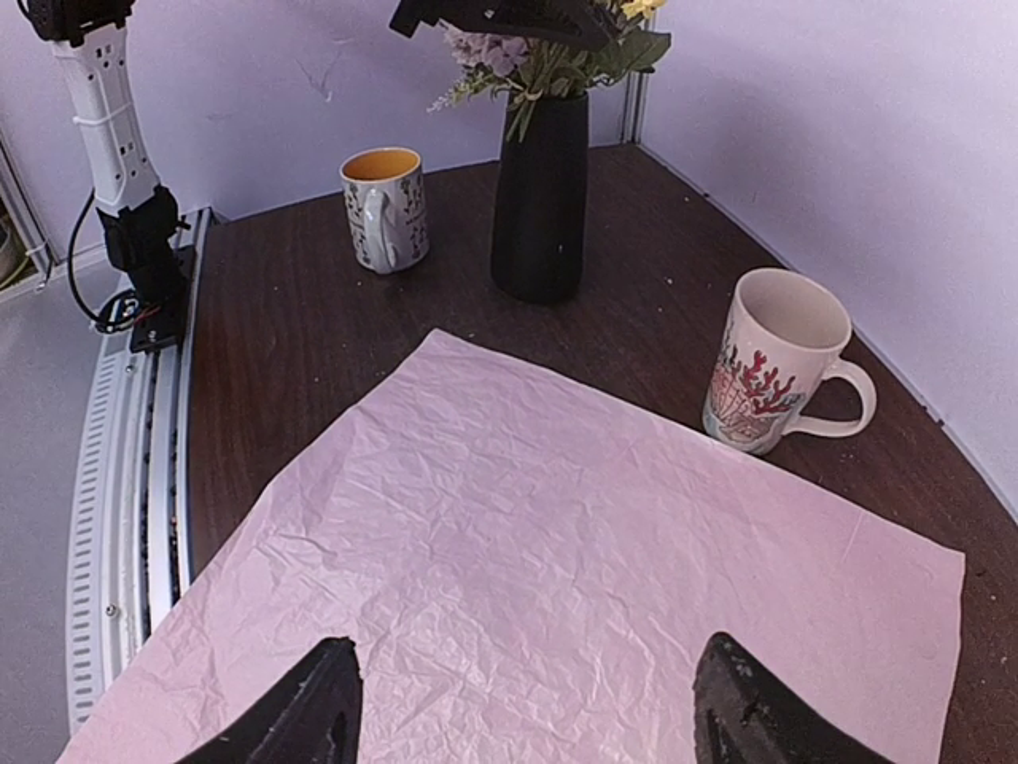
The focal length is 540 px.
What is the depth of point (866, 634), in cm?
31.5
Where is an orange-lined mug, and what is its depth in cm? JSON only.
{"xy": [398, 226], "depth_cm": 54.5}
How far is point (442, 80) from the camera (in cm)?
71.4
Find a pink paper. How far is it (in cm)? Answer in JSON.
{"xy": [528, 548], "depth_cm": 37.2}
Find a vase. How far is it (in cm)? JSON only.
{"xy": [543, 174], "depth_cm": 45.2}
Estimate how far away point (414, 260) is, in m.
0.59
